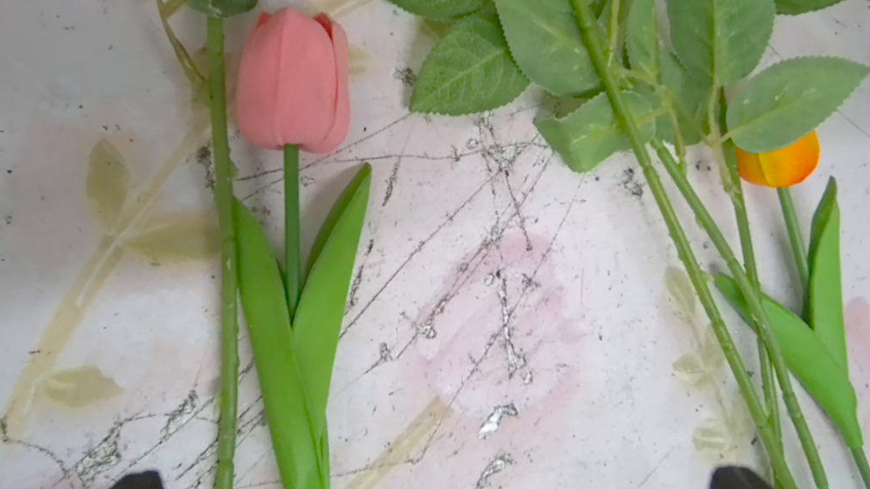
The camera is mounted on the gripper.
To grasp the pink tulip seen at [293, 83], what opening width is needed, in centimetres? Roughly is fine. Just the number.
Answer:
3
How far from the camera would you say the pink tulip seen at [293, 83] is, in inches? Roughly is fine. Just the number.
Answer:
7
